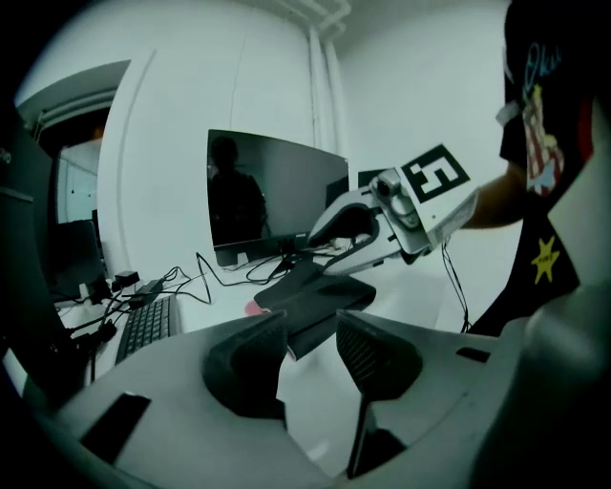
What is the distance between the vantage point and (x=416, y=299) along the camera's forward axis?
285 millimetres

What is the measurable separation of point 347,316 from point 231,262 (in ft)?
1.708

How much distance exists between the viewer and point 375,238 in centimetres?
15.4

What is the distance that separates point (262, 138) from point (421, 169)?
18.87 inches

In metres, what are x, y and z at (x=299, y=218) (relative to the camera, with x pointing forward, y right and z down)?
(0.542, -0.033, -0.096)

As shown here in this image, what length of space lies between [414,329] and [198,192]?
69.2 centimetres

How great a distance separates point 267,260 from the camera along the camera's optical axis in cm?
56.0

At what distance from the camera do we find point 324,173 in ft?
1.907

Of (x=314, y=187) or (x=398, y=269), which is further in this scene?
(x=314, y=187)

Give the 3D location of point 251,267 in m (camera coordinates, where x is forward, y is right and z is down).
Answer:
(0.515, -0.211, 0.092)

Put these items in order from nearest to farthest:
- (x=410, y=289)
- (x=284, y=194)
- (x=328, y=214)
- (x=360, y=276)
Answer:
1. (x=328, y=214)
2. (x=410, y=289)
3. (x=360, y=276)
4. (x=284, y=194)

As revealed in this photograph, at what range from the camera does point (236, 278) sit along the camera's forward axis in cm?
43.5

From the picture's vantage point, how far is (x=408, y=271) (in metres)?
0.436

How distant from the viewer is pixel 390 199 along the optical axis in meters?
0.143

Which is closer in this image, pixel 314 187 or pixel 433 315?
pixel 433 315

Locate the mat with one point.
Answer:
(311, 296)

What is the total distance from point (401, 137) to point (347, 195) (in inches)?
43.83

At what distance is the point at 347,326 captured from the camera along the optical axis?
83 millimetres
